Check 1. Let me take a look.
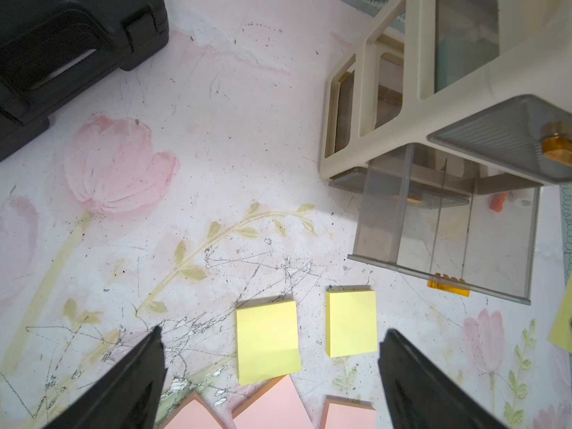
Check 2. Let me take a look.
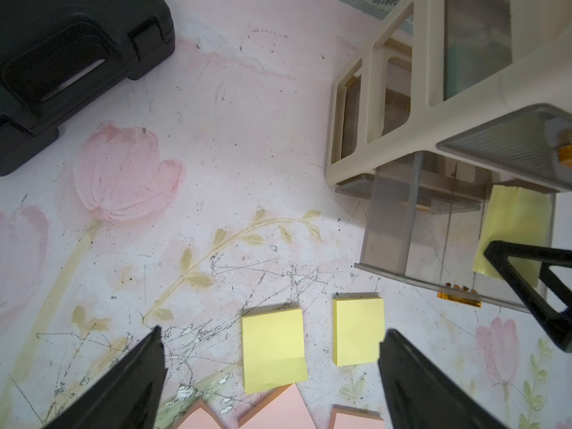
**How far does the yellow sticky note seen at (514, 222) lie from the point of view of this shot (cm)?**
around 22.3cm

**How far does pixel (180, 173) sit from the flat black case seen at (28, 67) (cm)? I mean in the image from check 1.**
around 16.1cm

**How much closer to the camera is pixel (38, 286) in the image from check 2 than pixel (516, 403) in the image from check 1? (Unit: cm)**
23.0cm

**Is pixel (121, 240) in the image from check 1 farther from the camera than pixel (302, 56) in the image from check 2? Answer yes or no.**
no

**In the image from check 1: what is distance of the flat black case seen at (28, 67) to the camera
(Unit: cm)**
around 21.0cm

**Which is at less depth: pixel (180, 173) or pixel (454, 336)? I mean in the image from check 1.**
pixel (180, 173)

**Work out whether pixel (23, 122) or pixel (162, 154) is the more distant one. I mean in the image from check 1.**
pixel (162, 154)

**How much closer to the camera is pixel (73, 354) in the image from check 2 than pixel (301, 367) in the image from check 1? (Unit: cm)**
8.6cm

